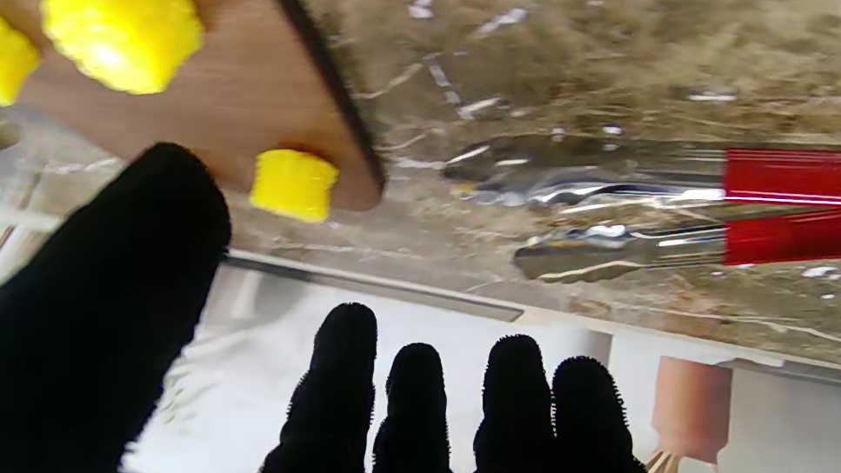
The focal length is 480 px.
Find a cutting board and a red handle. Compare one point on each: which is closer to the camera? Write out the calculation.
Cutting board: at (254, 99), depth ≈ 25.0 cm
Red handle: at (803, 177), depth ≈ 19.1 cm
Compare the depths: 19.1 < 25.0
Answer: red handle
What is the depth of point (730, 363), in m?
0.495
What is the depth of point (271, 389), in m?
0.674
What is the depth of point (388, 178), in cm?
31.6
